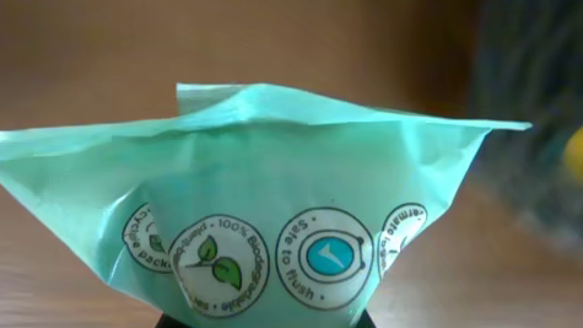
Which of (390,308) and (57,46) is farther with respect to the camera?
(390,308)

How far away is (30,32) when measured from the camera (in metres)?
0.18

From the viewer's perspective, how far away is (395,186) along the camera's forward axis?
0.238ft

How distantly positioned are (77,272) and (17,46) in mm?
118

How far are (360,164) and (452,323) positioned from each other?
242 millimetres

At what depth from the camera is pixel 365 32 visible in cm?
22.6

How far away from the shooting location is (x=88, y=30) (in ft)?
0.63

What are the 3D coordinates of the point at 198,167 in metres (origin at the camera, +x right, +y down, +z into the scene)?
(-0.016, 0.001, 0.066)

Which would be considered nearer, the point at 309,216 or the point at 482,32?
the point at 309,216

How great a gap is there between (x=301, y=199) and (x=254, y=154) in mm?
11

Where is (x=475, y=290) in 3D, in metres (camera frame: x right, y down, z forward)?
(0.120, 0.083, 0.270)

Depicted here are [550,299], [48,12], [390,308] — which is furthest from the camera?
[550,299]

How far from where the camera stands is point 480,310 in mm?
273

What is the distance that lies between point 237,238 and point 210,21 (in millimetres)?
168

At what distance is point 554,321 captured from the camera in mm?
289

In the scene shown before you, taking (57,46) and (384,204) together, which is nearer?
(384,204)

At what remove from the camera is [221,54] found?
0.21m

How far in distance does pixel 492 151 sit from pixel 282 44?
126 mm

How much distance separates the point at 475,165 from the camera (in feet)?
0.79

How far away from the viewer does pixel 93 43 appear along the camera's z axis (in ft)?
0.63

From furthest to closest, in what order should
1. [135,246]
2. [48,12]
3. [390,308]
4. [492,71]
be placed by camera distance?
[390,308]
[492,71]
[48,12]
[135,246]

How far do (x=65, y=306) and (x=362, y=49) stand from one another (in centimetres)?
21.4

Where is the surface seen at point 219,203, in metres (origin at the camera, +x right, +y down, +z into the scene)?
(-0.012, 0.006, 0.065)
